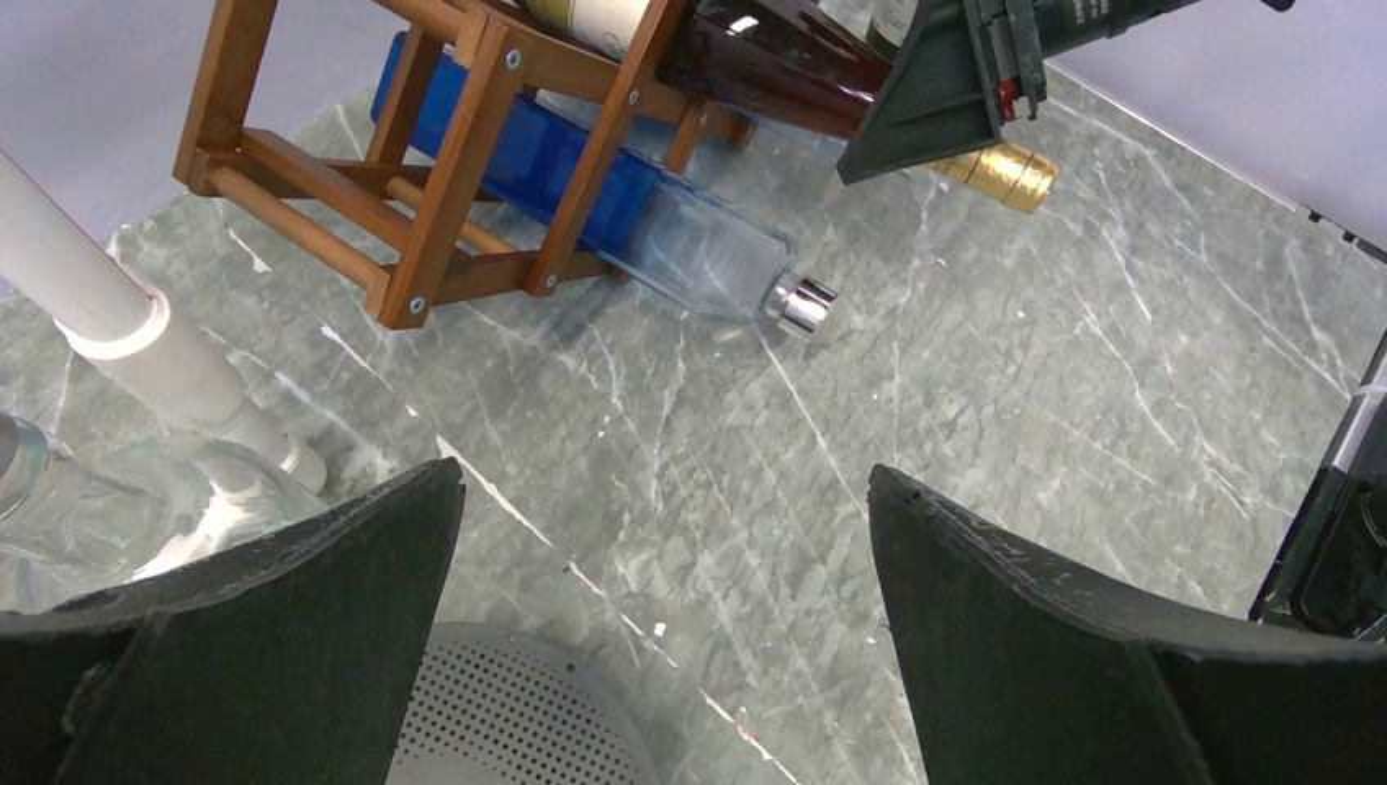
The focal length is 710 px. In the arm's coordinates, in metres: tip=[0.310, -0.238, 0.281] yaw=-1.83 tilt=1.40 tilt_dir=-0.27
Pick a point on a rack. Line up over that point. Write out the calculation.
Rack: at (237, 164)
Going straight down, the gripper lands at: (647, 669)
Offset right in the image ≈ -0.194 m
Offset up in the image ≈ 0.185 m
Image right, in the arm's axes = (cos(yaw), sin(yaw)) = (cos(-1.83), sin(-1.83)) = (-0.256, -0.967)
Image up, in the arm's axes = (-sin(yaw), cos(yaw)) = (0.967, -0.256)
Move = offset right × image right + offset up × image up = -0.194 × (-0.256, -0.967) + 0.185 × (0.967, -0.256) = (0.229, 0.140) m
Goal = tip + move = (0.310, -0.238) + (0.229, 0.140) = (0.539, -0.098) m
Length of the move = √(0.229² + 0.140²) = 0.268 m
Already lined up (within 0.02 m)? 0.268 ≥ 0.02, so no
